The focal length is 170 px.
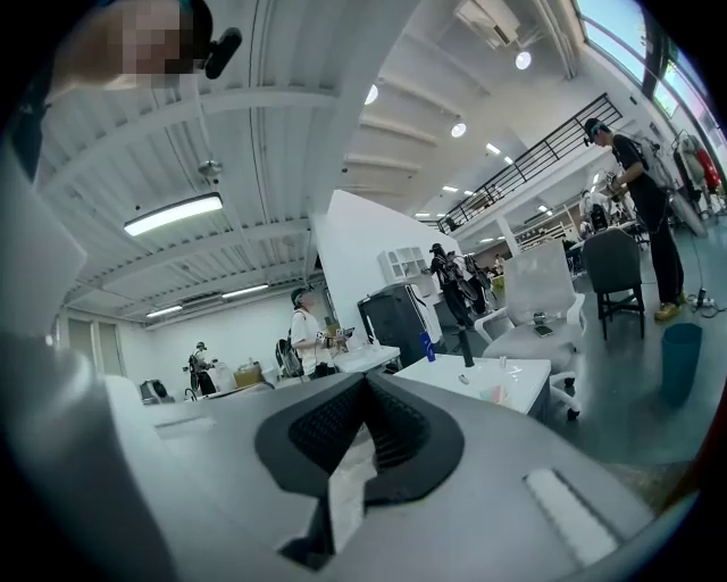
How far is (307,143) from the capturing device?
1.344 meters

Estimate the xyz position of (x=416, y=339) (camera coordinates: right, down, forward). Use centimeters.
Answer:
(51.9, 54.0, 172.9)

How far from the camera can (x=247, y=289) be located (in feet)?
12.677

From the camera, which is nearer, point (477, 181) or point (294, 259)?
point (294, 259)

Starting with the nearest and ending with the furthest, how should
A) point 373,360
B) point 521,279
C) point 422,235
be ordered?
point 521,279, point 373,360, point 422,235

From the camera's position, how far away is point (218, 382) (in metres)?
3.175

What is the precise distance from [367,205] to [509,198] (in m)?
4.296

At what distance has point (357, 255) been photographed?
3.142m

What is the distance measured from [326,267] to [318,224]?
609mm

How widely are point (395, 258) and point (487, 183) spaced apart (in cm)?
467.9

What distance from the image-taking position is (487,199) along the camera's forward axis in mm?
4810

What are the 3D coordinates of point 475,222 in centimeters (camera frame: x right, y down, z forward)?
(374.3, -227.1, 515.4)

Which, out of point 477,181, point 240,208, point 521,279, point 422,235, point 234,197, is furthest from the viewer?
point 477,181

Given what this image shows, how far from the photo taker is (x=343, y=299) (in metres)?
2.107

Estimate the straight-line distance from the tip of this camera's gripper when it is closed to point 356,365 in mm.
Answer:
1314

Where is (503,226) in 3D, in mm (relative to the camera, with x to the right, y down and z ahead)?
(4257, -1905, 4354)

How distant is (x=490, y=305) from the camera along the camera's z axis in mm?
3621

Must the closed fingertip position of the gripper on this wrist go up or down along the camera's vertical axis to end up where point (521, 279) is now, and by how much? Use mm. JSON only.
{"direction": "up", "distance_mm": 109}

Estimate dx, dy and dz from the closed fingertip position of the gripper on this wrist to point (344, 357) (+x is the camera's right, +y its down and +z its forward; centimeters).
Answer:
(-21.5, 64.6, 154.2)

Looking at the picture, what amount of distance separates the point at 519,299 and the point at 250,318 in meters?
5.434

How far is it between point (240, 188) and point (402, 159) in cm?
630.3

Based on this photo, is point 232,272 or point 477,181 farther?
point 477,181

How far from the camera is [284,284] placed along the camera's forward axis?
4.669 metres

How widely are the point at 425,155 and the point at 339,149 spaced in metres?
6.345

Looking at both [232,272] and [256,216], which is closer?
[256,216]

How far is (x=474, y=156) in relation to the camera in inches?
178.38

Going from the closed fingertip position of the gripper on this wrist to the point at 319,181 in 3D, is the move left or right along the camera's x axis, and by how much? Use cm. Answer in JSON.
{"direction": "left", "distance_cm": 50.0}
